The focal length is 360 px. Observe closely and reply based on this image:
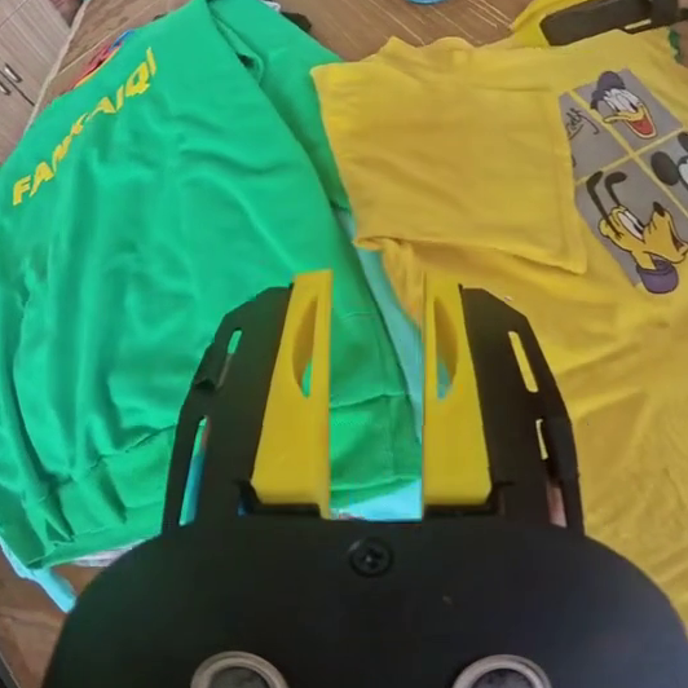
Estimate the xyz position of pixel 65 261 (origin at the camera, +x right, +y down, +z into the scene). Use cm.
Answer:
(-31.7, -7.5, 34.0)

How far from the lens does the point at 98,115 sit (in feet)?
1.355

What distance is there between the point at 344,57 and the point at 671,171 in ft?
1.428

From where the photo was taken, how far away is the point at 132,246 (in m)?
0.362

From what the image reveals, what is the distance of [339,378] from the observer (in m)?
0.261

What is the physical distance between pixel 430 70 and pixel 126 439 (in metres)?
0.511

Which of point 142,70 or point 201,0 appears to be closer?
point 201,0

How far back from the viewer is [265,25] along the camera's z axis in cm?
36.0

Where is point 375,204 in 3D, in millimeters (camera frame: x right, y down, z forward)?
(24, -110, 275)

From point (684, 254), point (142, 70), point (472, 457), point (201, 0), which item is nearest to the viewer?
point (472, 457)

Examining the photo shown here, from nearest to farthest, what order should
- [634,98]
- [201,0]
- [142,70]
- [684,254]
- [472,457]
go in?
[472,457], [684,254], [634,98], [201,0], [142,70]

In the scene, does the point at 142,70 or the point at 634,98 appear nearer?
the point at 634,98

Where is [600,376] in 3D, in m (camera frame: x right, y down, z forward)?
(0.196, 0.034, 0.240)

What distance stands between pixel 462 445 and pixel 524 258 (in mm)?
243

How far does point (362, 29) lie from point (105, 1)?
1508 mm

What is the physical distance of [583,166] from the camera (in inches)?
10.69

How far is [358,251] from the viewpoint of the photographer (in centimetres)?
27.9

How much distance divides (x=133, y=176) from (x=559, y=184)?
0.482 m

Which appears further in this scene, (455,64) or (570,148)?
(455,64)

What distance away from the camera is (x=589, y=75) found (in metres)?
0.286

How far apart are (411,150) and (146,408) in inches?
13.21

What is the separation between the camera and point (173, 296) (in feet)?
1.102

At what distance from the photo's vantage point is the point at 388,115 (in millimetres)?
308
